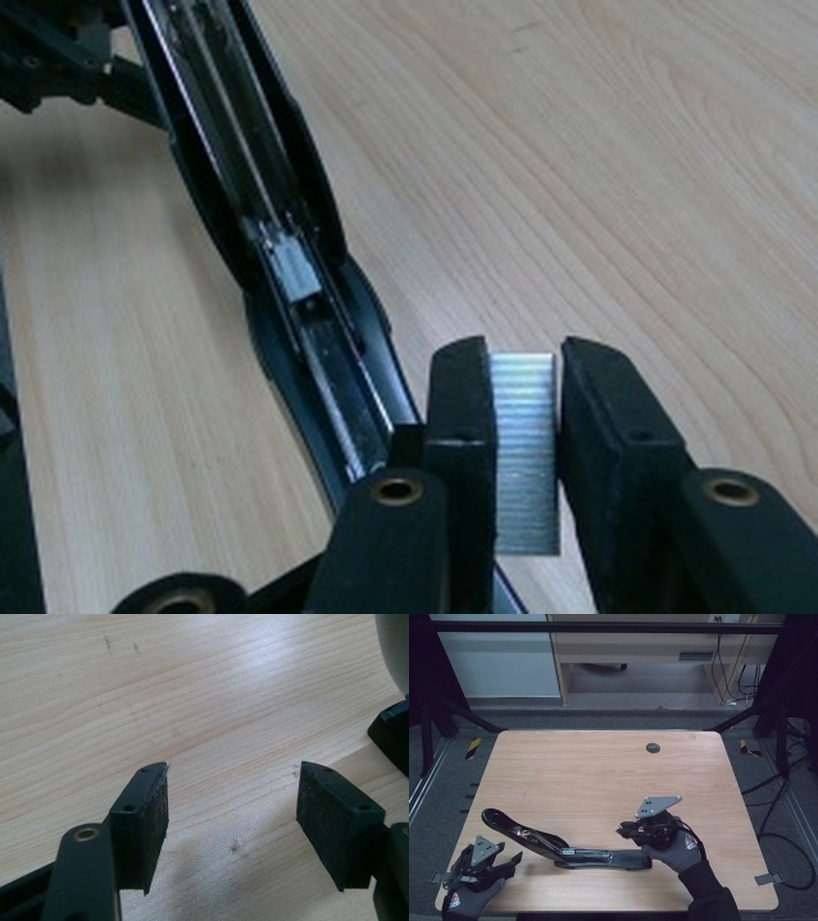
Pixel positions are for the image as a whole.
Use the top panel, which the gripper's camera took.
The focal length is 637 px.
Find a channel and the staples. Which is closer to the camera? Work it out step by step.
Channel: pixel (302, 314), depth ≈ 22.7 cm
Staples: pixel (524, 445), depth ≈ 10.0 cm
Compare the depths: 10.0 < 22.7
Closer to the camera: staples
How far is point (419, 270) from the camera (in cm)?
28.6
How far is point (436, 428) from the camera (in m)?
0.078
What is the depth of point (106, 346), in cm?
27.2
